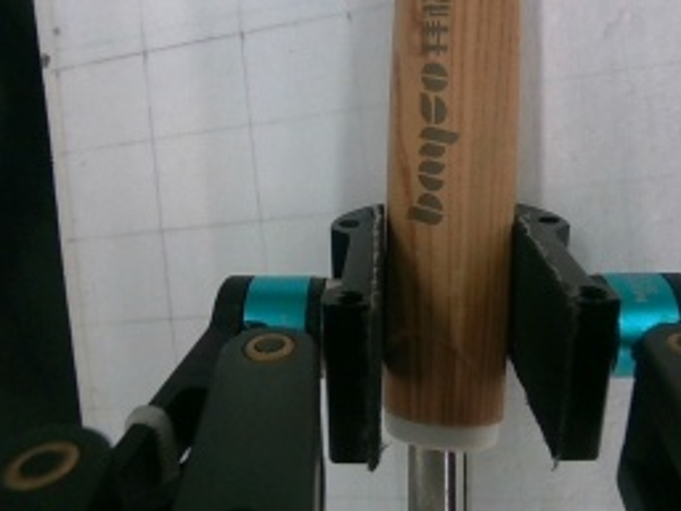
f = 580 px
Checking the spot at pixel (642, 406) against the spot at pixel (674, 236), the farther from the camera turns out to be the spot at pixel (674, 236).
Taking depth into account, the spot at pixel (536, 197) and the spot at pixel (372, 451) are 58 mm apart.
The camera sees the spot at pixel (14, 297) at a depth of 272 mm.
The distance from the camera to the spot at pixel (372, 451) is 74 mm.
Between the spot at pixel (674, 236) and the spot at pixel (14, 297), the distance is 270 mm.
